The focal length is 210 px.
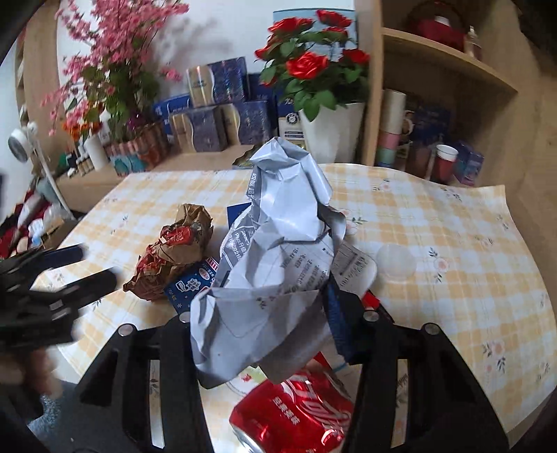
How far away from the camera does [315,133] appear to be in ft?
1.567

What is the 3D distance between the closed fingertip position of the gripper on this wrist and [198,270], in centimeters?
15.9

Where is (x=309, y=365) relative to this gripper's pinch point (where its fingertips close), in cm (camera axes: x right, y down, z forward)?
(2.8, 9.7, 4.0)

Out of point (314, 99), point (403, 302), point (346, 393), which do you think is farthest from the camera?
point (314, 99)

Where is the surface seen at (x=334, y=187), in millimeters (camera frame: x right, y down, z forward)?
(118, -76, 440)

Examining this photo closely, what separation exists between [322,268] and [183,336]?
73mm

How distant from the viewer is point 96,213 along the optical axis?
0.449 metres

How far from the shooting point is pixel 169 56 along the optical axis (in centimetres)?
66.5

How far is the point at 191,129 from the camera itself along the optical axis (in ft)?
2.252

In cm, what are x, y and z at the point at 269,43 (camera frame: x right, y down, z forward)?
(-2.1, -40.5, 35.5)

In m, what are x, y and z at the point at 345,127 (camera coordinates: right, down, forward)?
(0.156, -0.225, 0.449)

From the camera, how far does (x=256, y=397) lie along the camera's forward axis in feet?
0.465

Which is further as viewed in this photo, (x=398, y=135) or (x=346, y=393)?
(x=398, y=135)

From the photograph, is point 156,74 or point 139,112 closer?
point 156,74

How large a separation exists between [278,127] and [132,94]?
29.10 inches

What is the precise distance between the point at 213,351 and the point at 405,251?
323 millimetres

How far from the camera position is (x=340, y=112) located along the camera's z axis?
16.30 inches

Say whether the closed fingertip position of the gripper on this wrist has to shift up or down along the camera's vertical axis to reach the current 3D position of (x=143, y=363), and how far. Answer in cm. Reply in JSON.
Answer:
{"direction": "down", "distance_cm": 1.7}

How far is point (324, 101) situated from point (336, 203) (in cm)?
19.9

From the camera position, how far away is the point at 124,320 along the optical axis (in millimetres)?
229

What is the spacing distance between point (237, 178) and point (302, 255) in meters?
0.423

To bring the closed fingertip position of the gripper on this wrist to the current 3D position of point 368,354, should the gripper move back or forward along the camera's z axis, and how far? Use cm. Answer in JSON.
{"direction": "back", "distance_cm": 6.9}

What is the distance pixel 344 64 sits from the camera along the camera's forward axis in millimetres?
369

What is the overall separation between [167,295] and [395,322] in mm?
278

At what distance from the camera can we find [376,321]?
0.236 feet

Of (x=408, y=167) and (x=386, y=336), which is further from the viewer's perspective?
(x=408, y=167)

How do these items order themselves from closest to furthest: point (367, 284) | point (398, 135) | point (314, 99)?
point (367, 284) → point (314, 99) → point (398, 135)
